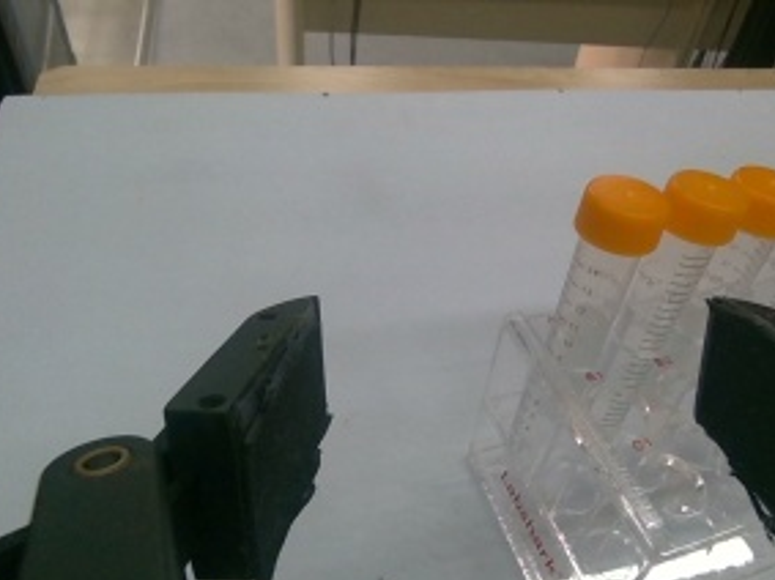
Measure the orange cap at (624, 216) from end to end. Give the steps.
Actual size ≈ 1.9 cm
Edges: (584, 199), (659, 232)
Size in pixels = √((659 - 584)² + (232 - 199)²) = 82 px
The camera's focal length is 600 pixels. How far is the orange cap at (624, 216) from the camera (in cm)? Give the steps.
Distance from the camera = focal length · actual size / size in pixels = 600 · 1.9 / 82 = 13.9 cm
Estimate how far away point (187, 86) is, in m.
0.450
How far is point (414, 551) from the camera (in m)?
0.195
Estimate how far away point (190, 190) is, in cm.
32.2
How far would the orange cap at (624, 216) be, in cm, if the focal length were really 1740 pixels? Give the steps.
Distance from the camera = focal length · actual size / size in pixels = 1740 · 1.9 / 82 = 40.3 cm
